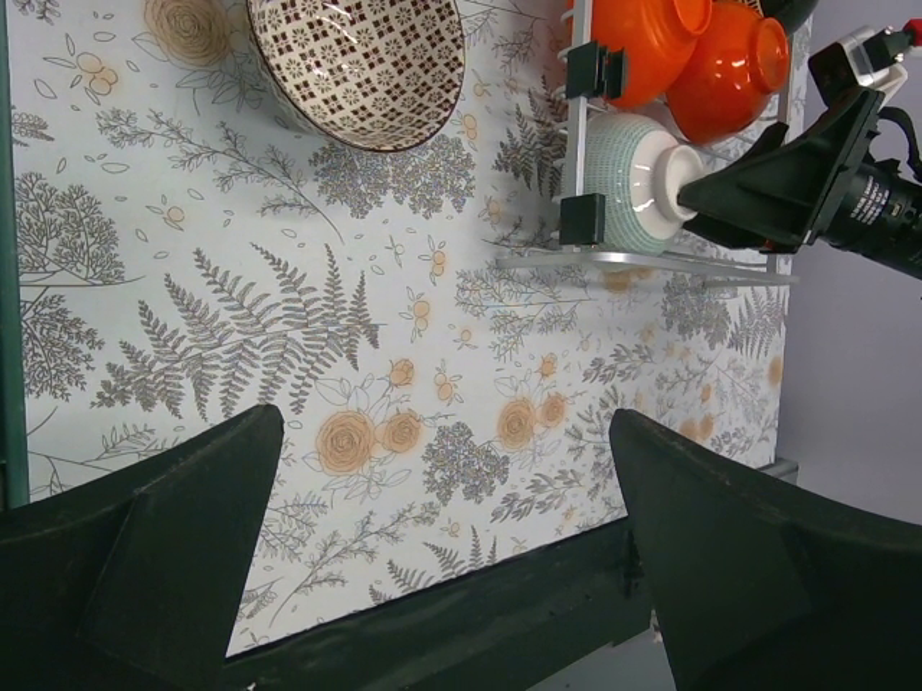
Would the centre of the photo get closer to the dish rack @ <722, 272> if the dish rack @ <722, 272> were nudged slightly rightward?

no

If each half of the frame held a separate inventory, which half's inventory, right or left, would contain the white patterned bowl @ <638, 164>?

right

